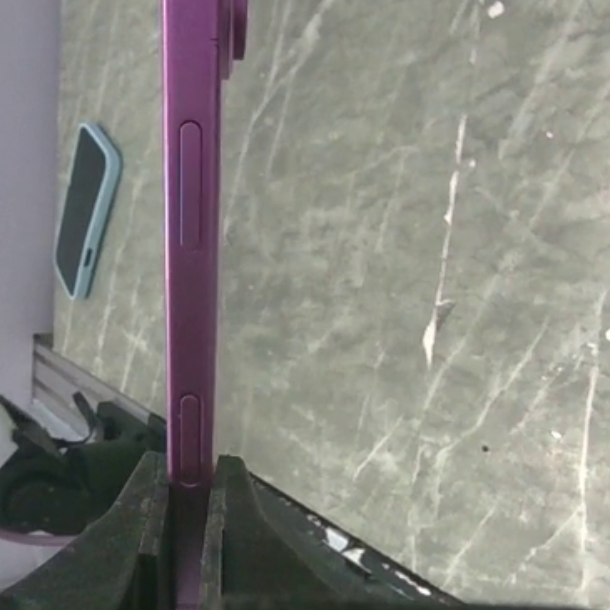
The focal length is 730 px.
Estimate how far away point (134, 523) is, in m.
0.102
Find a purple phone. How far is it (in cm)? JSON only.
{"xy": [189, 169], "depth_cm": 9.8}
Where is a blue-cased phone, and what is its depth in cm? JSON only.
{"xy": [96, 166], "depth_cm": 61.1}
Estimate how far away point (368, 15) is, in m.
0.354
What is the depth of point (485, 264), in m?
0.307
